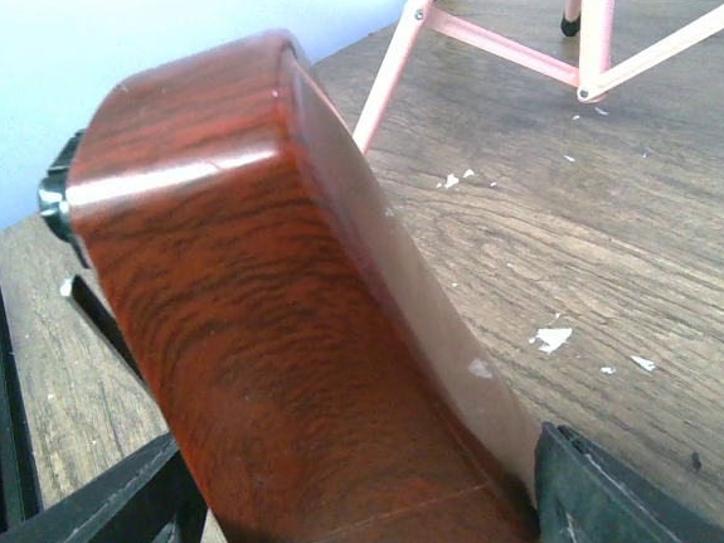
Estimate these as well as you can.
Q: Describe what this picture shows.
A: A glossy reddish-brown wood-grain object that looks like a metronome sits between dark gripper fingers above a wood-look surface, with white flakes scattered around and pink legs behind it.
Q: does the metronome near (x=280, y=329) sit further than 30mm away from the lens
(Y/N)
A: Y
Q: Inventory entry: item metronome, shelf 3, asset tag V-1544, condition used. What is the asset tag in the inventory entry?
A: V-1544
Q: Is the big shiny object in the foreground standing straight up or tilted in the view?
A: It is tilted in the view.
Q: What's the straight distance from the surface at (x=696, y=498) over to the surface at (x=412, y=478)?
A: About 171mm
Q: Not the pixel distance, the real one: how far is the metronome near (x=280, y=329) from the surface at (x=698, y=241)?
A: About 292mm
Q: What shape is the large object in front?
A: It is a tall block with rounded corners that gets narrower toward the top.
